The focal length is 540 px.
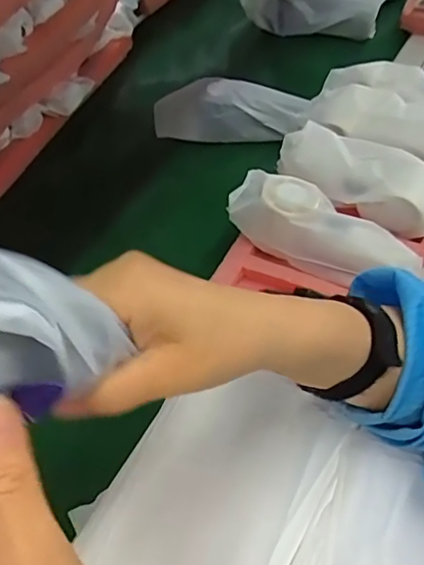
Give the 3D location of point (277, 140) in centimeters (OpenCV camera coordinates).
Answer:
(8.0, -17.3, 69.4)

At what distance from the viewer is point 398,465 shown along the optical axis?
1.256 feet

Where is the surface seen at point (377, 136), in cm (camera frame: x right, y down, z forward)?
(16.7, -14.5, 56.8)

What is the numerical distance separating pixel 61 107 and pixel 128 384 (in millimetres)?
553

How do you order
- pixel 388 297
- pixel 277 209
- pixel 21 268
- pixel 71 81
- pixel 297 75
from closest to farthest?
1. pixel 21 268
2. pixel 388 297
3. pixel 277 209
4. pixel 71 81
5. pixel 297 75

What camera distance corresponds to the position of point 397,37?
83.8cm

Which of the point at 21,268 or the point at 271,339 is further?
the point at 271,339

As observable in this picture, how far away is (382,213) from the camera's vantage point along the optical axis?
52.9 centimetres

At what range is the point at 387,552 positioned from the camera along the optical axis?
354 mm

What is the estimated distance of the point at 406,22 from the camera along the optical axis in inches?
32.20

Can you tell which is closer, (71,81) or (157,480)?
(157,480)

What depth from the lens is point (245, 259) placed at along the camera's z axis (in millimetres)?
524

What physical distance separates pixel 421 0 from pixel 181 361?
74.9 centimetres

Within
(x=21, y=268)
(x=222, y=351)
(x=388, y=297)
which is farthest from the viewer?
(x=388, y=297)

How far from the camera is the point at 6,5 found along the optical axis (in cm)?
52.9

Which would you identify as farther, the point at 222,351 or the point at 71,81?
the point at 71,81

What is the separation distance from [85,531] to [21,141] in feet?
1.621

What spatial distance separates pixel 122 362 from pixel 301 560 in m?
0.210

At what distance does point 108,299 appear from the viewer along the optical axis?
24.0 cm

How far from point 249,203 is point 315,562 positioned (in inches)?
12.26

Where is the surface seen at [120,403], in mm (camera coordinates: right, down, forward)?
(-43, 57, 246)

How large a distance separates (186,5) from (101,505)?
3.096 ft

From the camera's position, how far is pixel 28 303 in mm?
193
